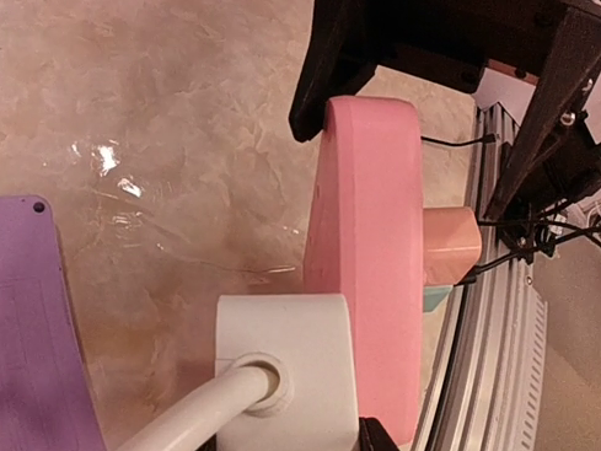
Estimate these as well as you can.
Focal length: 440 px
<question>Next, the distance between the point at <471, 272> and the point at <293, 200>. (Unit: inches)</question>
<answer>8.1</answer>
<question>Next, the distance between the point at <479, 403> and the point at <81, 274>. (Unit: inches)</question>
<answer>12.8</answer>
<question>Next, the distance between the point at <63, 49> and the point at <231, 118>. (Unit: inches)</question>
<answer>5.3</answer>
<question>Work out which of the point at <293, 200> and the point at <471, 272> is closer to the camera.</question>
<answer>point at <293, 200></answer>
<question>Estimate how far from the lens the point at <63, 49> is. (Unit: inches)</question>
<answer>9.9</answer>
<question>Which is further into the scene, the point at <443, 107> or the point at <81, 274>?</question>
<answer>point at <443, 107></answer>
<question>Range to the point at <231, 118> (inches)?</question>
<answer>12.3</answer>
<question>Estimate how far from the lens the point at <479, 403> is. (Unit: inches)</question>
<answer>13.1</answer>
